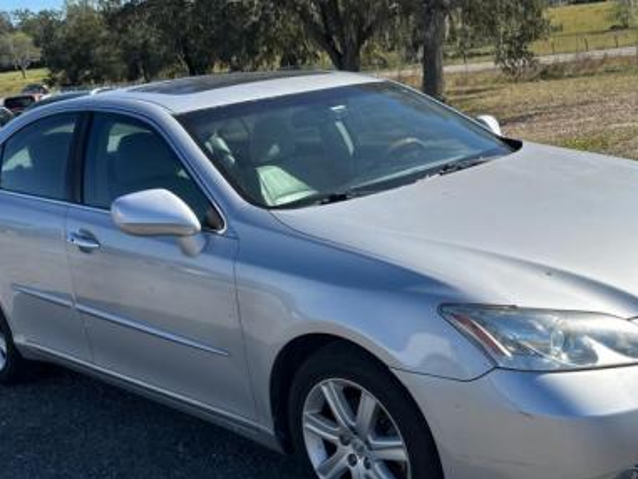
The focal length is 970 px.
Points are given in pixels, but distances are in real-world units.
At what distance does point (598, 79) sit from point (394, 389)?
32.5 meters

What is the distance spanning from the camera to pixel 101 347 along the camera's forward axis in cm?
467

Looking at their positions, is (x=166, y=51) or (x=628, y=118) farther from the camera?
(x=166, y=51)

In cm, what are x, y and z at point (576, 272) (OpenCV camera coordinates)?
(84, 11, 313)

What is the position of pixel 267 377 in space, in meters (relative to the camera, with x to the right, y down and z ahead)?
(-0.20, 0.52, 3.70)

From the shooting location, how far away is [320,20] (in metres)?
24.2

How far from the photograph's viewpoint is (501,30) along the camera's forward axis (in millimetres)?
29165

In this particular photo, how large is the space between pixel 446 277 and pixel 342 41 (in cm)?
2154

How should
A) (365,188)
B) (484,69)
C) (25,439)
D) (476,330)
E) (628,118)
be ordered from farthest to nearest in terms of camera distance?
1. (484,69)
2. (628,118)
3. (25,439)
4. (365,188)
5. (476,330)

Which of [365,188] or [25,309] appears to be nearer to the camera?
[365,188]

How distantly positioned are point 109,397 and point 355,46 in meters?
20.0

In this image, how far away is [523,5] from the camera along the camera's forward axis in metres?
26.9

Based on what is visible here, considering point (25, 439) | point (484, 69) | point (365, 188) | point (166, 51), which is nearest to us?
point (365, 188)

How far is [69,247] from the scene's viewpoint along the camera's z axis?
4.72m

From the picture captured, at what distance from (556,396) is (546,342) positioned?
0.58 feet

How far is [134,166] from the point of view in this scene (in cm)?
449

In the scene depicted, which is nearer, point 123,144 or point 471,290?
point 471,290

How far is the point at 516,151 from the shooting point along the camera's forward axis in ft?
15.5

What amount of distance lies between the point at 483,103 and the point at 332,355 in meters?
28.3

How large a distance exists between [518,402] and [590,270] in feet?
1.81

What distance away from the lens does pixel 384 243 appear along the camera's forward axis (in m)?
3.41

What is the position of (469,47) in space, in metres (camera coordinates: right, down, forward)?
(5.21, -6.60, 33.72)

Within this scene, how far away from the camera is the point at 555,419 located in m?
2.84
